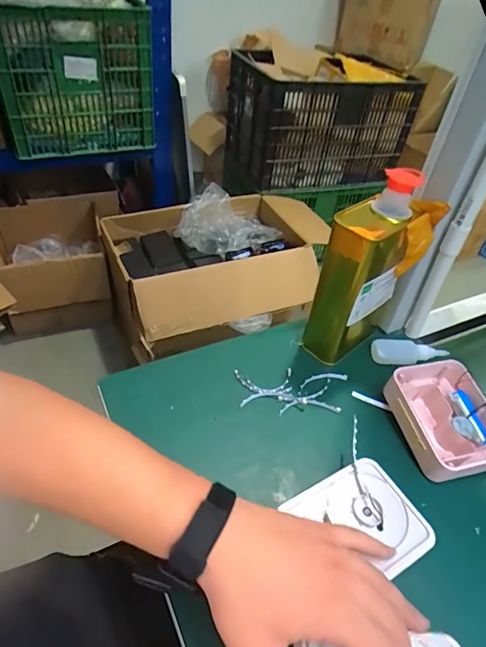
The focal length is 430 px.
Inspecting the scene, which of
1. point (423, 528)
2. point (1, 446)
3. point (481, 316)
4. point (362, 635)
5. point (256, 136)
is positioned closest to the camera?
point (362, 635)

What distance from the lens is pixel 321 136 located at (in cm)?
155.8

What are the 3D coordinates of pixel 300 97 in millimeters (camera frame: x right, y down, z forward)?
(191, -757, 1431)

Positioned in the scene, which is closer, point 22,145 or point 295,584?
point 295,584

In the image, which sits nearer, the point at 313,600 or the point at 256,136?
the point at 313,600

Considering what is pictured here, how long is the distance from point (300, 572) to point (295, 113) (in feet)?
4.848

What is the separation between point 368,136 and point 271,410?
55.90 inches

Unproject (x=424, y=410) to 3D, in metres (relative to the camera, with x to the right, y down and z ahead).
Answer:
(0.219, 0.105, 0.514)

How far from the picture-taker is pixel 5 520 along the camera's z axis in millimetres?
1084

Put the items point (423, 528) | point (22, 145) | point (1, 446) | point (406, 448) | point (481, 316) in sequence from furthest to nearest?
point (22, 145) → point (481, 316) → point (406, 448) → point (423, 528) → point (1, 446)

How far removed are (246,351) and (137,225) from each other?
1115 millimetres

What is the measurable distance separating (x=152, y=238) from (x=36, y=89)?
0.582m

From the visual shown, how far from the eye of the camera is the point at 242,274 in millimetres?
1364

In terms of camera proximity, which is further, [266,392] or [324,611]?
[266,392]

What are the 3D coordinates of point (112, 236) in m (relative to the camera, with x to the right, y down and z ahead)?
(-0.473, -0.315, 1.553)

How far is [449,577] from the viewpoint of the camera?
1.331ft

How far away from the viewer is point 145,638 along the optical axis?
501 millimetres

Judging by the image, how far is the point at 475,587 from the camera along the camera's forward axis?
40.1 centimetres

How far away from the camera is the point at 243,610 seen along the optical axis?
0.286 meters

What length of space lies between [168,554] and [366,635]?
0.143 metres

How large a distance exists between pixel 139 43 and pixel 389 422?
119.1 cm

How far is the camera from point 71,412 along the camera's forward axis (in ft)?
1.095

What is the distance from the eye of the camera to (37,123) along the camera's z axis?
1.234 metres
